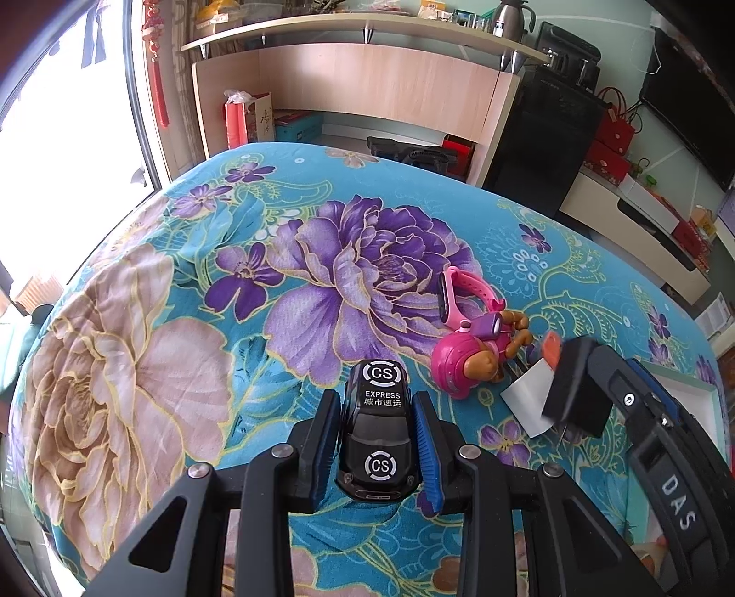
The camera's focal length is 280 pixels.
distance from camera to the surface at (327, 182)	302mm
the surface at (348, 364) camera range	184mm
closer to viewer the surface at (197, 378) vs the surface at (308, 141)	The surface at (197, 378)
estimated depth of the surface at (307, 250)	233mm
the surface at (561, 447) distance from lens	164mm
